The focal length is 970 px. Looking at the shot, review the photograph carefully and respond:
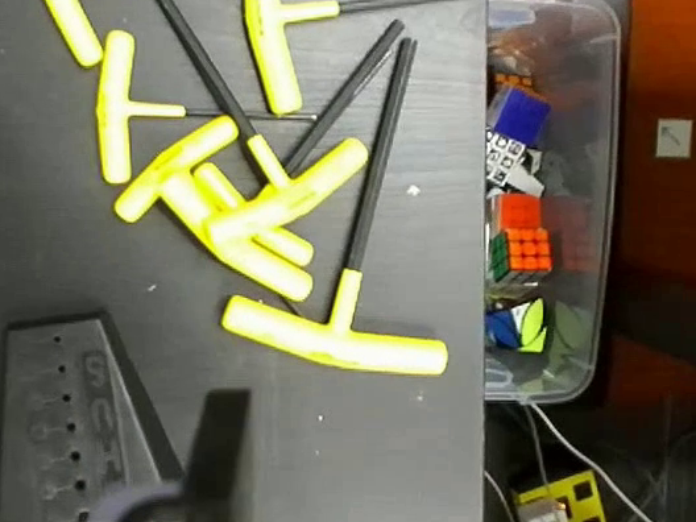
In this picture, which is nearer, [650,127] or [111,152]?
[111,152]

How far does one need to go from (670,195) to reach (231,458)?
1.402m

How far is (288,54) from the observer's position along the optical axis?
1.757 feet

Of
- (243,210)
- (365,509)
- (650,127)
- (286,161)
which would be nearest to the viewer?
(243,210)

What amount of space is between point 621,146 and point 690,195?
33.2cm

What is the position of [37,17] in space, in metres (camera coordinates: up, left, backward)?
(0.130, 0.166, -0.521)

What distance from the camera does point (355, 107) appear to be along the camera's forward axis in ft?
1.816

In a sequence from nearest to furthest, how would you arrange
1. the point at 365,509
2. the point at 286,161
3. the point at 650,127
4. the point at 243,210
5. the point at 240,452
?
the point at 240,452 → the point at 243,210 → the point at 286,161 → the point at 365,509 → the point at 650,127

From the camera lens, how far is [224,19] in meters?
0.537

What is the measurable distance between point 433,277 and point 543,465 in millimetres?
972

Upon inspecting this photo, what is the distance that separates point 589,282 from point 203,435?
107.6 cm

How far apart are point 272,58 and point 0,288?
19.6 cm

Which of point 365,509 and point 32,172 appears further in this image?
point 365,509

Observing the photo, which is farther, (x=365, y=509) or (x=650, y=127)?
(x=650, y=127)

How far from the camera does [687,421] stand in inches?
59.49

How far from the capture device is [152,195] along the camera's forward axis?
528 millimetres

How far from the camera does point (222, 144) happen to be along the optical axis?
0.533m

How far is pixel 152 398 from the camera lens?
55.3 cm

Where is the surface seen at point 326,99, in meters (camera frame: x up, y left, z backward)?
(0.091, 0.013, -0.552)

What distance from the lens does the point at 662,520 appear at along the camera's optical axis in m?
1.526

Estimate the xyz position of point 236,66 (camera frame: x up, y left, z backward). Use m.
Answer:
(0.107, 0.062, -0.541)

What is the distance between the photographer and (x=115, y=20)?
0.528 meters

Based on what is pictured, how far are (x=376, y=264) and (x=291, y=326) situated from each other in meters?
0.063
